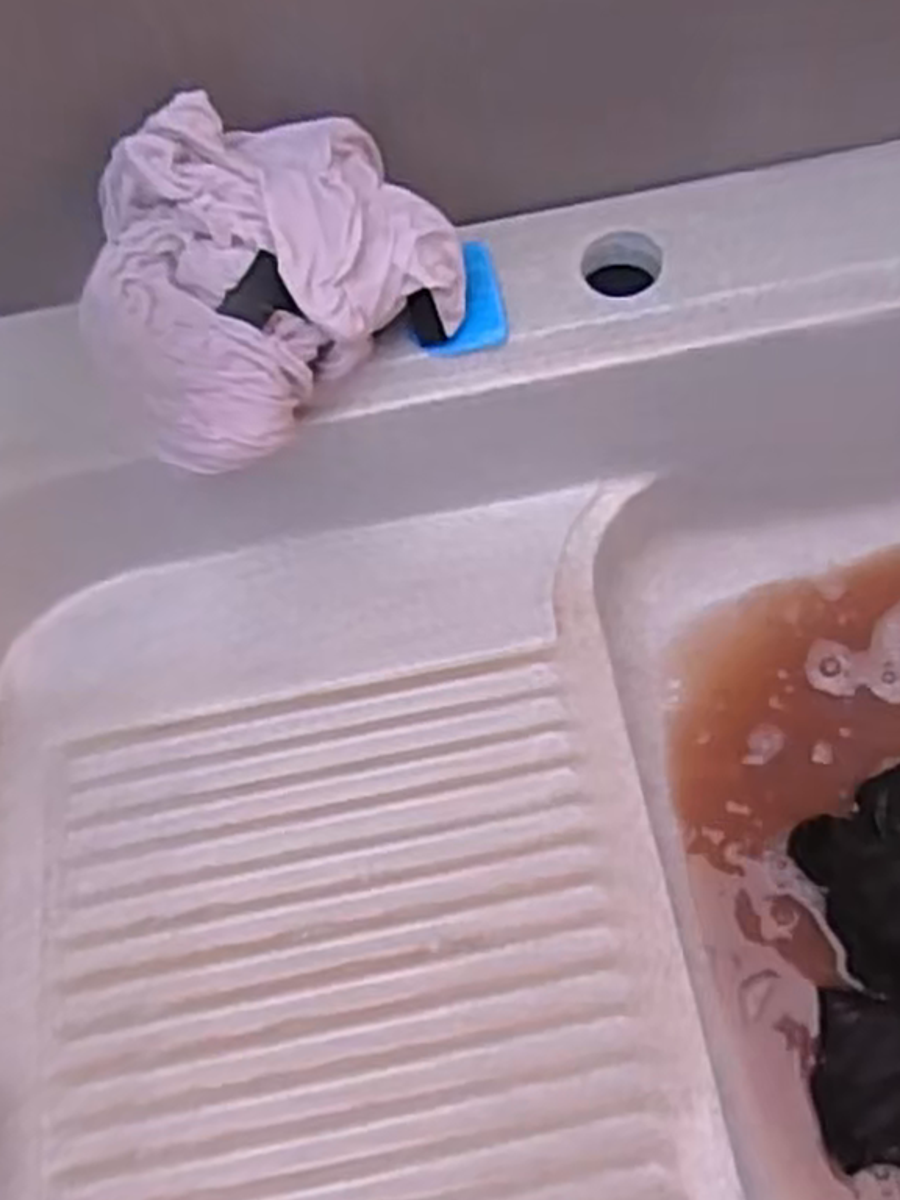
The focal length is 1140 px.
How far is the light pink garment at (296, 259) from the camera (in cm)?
42.4
